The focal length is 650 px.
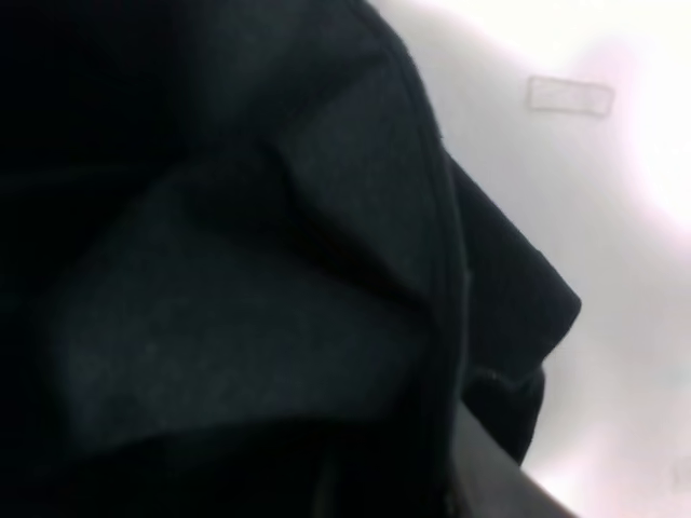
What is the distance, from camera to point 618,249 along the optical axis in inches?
8.89

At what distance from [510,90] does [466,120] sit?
0.057 feet

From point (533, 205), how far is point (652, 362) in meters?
0.07

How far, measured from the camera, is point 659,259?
9.03 inches

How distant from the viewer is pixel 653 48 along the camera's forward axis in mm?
220

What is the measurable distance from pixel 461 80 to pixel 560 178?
4.7 centimetres

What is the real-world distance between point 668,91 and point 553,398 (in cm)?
11.1

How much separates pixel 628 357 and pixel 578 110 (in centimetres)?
8.7

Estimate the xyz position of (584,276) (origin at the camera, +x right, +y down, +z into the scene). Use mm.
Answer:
(81, 7, 224)

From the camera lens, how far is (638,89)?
22.1cm

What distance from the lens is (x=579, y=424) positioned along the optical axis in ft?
0.75

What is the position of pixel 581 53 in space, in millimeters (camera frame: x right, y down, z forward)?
(77, -66, 215)

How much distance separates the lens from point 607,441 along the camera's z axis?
0.23 meters

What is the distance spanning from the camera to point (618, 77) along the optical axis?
0.22 m

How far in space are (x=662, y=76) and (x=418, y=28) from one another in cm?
8.6

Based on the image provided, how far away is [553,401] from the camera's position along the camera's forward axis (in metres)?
0.23

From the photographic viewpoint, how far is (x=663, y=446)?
238mm

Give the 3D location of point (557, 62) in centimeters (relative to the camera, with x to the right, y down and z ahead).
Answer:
(6.9, -6.2, 21.4)
